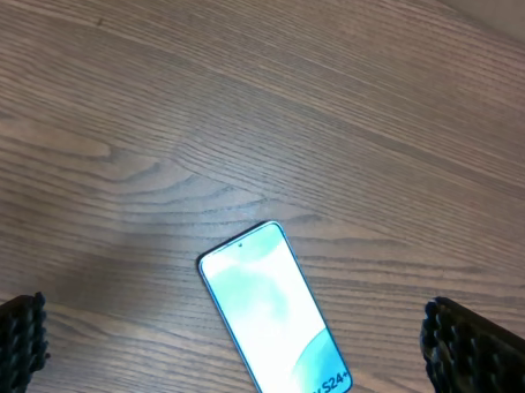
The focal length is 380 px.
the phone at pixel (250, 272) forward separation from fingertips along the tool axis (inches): 7
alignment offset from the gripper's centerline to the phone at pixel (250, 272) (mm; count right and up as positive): (23, -120)
